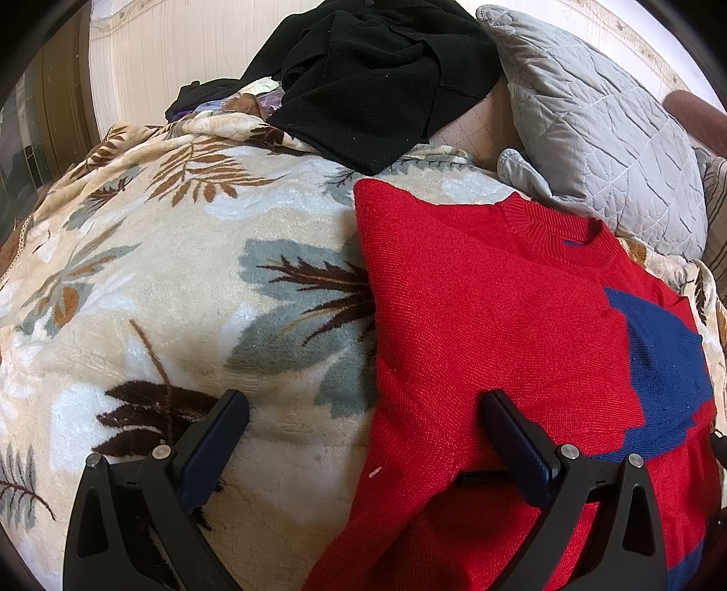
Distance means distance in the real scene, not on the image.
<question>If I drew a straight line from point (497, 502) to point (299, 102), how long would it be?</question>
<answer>40.7 centimetres</answer>
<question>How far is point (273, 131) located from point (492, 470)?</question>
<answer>34.1 centimetres</answer>
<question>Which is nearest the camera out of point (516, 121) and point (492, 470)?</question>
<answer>point (492, 470)</answer>
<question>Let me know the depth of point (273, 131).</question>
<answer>25.2 centimetres</answer>
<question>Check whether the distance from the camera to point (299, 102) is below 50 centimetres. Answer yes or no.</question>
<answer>yes</answer>
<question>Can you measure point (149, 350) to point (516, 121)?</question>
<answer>41.4 centimetres</answer>
